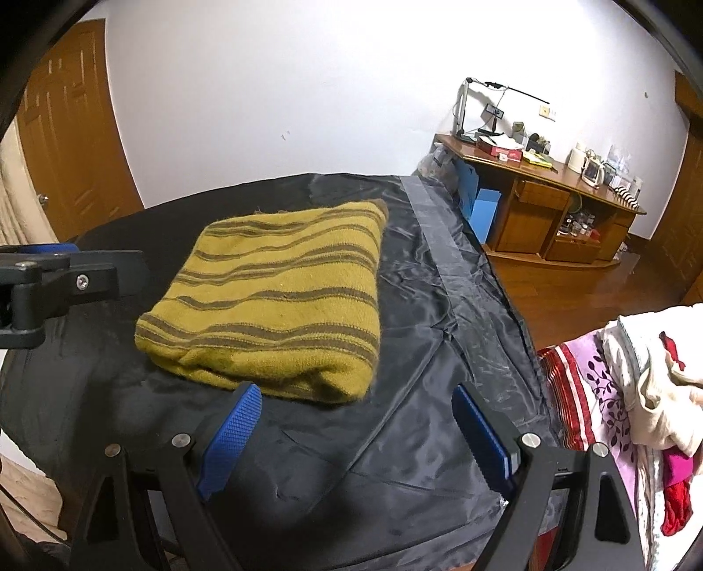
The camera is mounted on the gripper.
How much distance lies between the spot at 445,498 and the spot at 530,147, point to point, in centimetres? approximately 198.4cm
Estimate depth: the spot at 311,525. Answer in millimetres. approximately 185mm
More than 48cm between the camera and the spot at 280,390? no
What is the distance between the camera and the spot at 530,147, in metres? approximately 1.304m
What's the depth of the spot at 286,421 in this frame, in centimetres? approximately 25.5cm
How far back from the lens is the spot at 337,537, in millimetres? approximately 178mm
